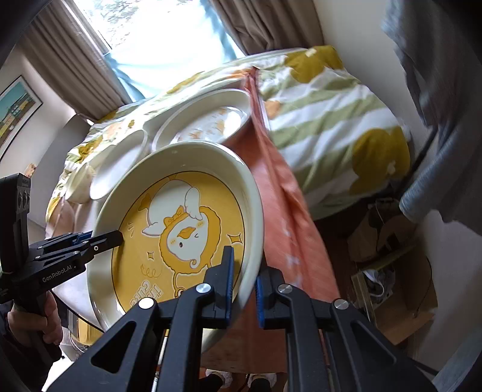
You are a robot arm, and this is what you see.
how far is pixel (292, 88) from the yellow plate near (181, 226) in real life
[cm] 62.5 cm
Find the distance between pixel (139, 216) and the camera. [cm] 17.9 cm
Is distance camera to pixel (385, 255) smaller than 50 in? yes
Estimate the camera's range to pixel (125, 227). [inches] 7.0 in
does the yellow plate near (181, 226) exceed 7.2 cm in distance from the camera yes
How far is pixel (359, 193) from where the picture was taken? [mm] 469 mm
